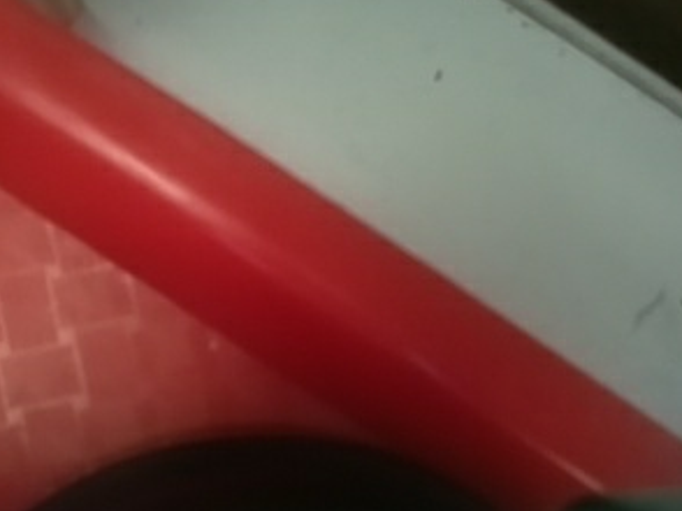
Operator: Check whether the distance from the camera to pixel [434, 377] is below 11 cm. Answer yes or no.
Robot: Yes.
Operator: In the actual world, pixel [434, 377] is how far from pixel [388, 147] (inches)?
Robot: Looks like 1.4 in.
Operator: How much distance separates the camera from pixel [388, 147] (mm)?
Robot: The camera is 105 mm from pixel [388, 147].
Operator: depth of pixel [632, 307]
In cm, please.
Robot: About 10.9 cm.
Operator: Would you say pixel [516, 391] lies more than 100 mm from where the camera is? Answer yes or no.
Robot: No.
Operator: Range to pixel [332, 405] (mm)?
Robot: I'd say 90 mm.
